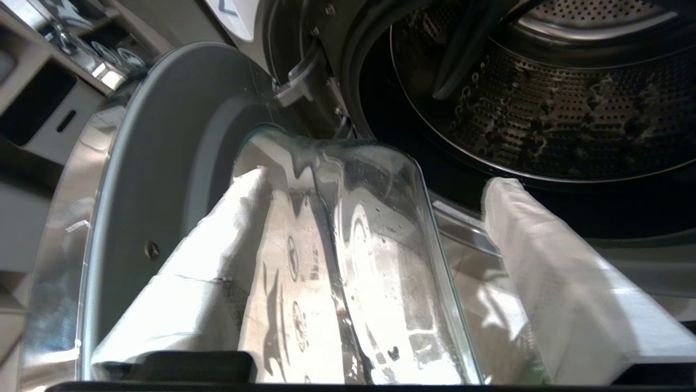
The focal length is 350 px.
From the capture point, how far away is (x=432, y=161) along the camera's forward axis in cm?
56.8

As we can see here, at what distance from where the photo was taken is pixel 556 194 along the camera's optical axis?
513 mm

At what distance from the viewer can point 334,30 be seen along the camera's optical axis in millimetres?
357

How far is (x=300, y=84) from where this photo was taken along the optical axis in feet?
1.274

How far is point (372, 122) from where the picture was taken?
477 mm

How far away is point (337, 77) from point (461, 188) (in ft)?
0.902

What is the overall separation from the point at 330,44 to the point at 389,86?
0.150 metres

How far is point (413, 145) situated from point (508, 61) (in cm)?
30.1

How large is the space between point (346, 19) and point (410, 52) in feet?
0.789

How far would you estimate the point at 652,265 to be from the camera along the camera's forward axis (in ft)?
1.406

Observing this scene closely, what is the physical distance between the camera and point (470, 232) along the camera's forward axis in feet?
1.900

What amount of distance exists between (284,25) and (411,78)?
263 mm

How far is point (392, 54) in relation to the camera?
19.36 inches

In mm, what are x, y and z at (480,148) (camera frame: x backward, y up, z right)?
(-591, 89, 222)

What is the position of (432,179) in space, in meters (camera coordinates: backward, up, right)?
(-0.555, 0.036, 0.132)

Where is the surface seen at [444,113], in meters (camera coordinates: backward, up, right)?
(-0.610, 0.153, 0.167)

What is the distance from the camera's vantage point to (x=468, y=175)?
572 millimetres
